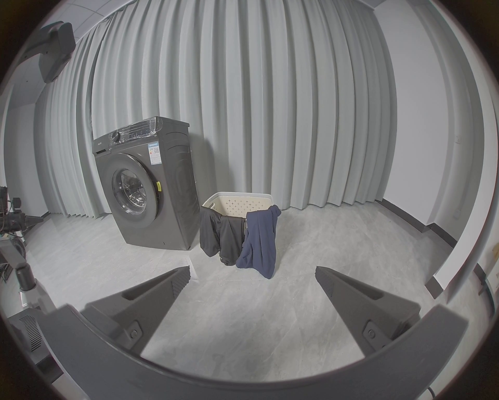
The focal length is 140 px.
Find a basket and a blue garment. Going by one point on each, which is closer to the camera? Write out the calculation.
Basket: pixel (227, 203), depth ≈ 90.8 cm
Blue garment: pixel (258, 246), depth ≈ 60.8 cm
Compare the depths: 60.8 < 90.8
Closer: blue garment
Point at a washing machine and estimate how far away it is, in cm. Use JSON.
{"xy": [144, 163], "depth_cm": 58.8}
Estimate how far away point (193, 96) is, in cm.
89.0
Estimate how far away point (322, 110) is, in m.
0.99
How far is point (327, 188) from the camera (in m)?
1.25
